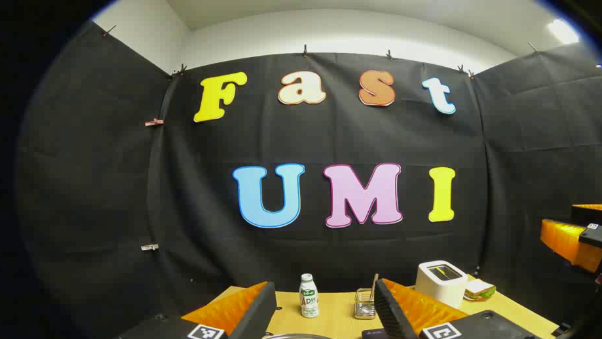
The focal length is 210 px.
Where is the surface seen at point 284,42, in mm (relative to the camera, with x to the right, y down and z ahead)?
(-127, -928, 1112)

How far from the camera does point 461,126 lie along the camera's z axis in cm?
91.9

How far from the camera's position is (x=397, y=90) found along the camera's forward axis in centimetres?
98.7

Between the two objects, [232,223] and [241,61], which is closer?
[232,223]

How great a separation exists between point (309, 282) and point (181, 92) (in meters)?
1.323

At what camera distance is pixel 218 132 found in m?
0.999

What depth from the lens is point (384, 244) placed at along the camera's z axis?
2.793 ft

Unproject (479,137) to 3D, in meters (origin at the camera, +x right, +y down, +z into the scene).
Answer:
(1.042, -0.251, 0.900)

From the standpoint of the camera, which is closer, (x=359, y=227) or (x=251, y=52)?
(x=359, y=227)

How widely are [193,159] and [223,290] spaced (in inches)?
30.70

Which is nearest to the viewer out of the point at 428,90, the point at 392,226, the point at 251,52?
the point at 392,226

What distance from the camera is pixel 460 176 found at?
0.871 meters

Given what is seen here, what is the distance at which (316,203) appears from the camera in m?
0.921

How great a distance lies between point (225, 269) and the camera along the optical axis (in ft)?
2.897

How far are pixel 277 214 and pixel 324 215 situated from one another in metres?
0.213

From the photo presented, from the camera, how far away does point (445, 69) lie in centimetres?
99.0

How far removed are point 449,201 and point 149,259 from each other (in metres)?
1.588

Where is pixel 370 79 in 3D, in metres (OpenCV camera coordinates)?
(0.363, -0.572, 1.007)

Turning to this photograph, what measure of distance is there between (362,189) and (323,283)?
54.3 cm

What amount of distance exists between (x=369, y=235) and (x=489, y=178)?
32.23 inches

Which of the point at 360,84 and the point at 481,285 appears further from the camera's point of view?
the point at 360,84

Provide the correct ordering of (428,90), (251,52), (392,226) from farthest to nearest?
(251,52) > (428,90) > (392,226)

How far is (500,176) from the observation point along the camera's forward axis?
2.534 ft
